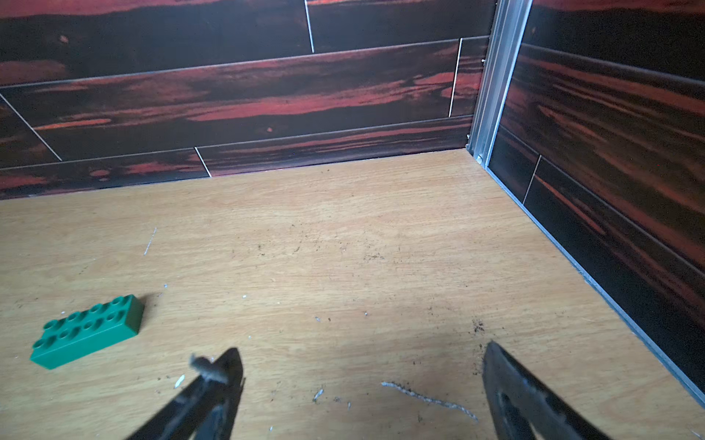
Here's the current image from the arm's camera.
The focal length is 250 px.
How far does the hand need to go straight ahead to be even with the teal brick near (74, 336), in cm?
8 cm.
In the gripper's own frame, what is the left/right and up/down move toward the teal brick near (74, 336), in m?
Left 0.24 m and down 0.09 m.
